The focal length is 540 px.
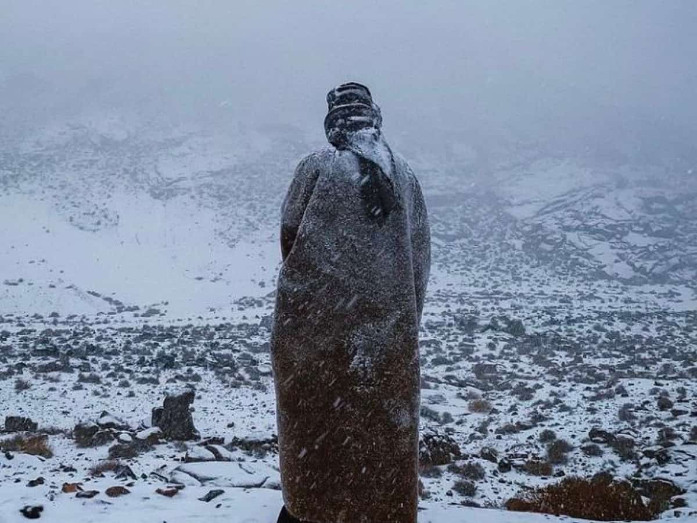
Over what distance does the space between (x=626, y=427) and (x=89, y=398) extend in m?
8.08

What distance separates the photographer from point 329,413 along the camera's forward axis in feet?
7.25

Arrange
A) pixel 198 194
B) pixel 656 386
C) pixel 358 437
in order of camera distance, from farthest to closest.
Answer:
pixel 198 194 → pixel 656 386 → pixel 358 437

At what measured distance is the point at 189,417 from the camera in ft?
23.2

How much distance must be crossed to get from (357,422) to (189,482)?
3008 millimetres

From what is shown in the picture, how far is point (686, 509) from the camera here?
4.35 metres

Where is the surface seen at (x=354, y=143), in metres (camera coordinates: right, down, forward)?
(0.02, -0.51, 2.36)

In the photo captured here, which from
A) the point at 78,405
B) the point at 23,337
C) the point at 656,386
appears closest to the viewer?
the point at 78,405

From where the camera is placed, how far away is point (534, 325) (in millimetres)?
18812

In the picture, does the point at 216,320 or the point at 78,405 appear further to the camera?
the point at 216,320

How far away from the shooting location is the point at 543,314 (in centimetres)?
2131

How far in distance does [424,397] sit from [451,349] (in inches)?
213

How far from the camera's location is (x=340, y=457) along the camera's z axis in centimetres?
218

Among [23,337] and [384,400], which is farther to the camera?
[23,337]

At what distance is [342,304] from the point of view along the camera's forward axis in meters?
2.21

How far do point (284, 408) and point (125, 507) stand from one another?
2.00 m

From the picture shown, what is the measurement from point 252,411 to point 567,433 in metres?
4.53

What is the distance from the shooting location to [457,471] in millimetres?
5914

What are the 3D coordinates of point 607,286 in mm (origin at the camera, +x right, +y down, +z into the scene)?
(14768, 1406, 30953)

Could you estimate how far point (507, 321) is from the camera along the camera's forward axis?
18.9 meters

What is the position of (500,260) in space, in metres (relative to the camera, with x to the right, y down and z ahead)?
(9.79, -0.09, 35.03)

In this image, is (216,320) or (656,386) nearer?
(656,386)

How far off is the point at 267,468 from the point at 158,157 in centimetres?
4148
